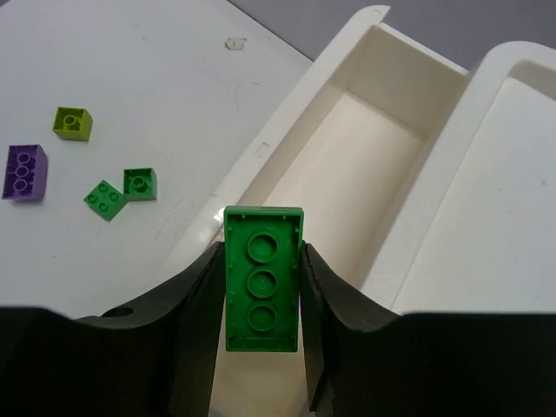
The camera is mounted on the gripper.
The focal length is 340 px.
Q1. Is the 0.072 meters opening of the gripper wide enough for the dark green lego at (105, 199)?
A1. yes

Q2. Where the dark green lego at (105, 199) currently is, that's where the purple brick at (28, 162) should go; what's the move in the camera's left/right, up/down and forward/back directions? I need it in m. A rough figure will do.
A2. right: 0.09 meters / down: 0.04 meters / back: 0.00 meters

